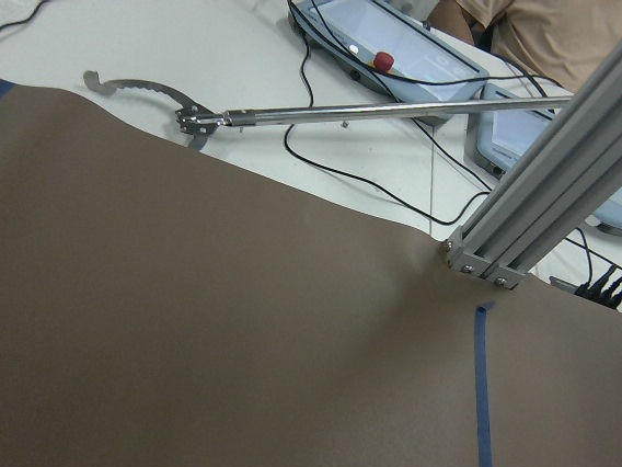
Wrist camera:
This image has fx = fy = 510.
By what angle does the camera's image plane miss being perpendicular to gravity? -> 44 deg
